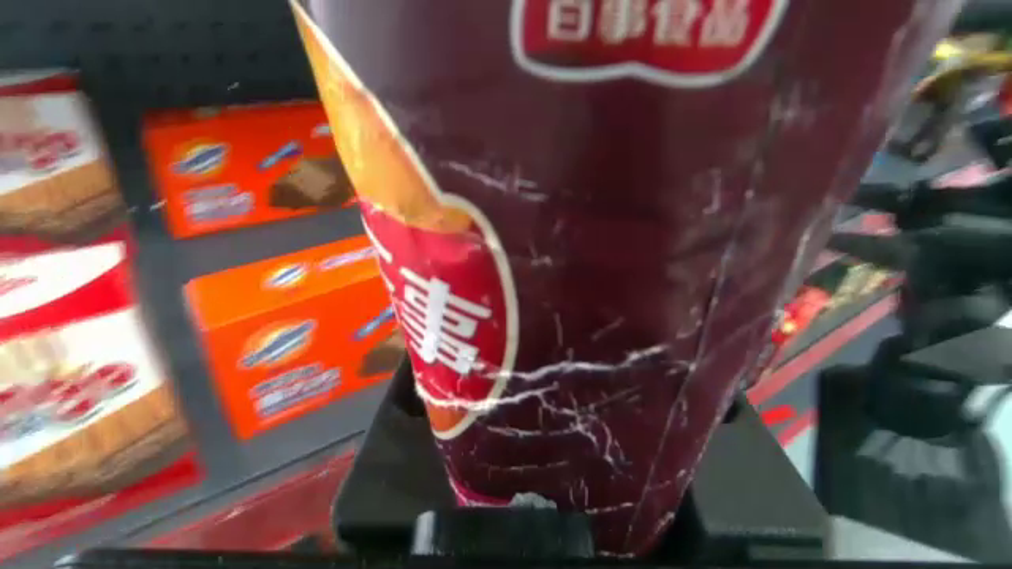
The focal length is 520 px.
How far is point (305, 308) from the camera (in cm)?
21.5
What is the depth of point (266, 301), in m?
0.208
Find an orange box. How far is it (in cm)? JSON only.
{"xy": [244, 163], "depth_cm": 36.2}
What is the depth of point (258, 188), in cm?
37.9
